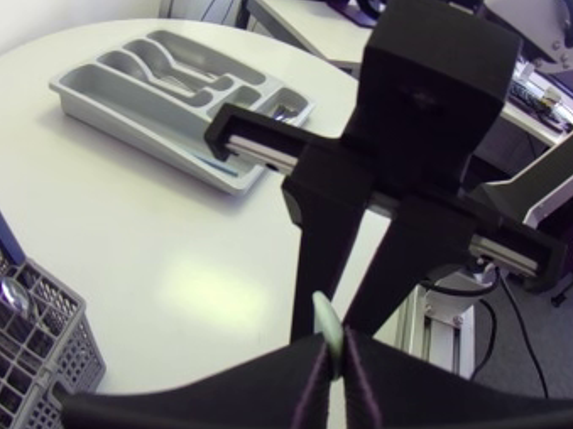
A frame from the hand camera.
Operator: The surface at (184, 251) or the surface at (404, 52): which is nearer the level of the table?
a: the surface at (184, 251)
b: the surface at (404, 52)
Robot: a
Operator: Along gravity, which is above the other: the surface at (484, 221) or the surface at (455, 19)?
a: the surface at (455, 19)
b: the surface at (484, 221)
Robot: a
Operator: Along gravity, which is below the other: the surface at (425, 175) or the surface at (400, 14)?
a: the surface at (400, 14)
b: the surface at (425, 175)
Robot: b
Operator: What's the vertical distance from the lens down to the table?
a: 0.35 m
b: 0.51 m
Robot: a
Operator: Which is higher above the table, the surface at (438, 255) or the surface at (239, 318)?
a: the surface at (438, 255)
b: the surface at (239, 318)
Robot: a
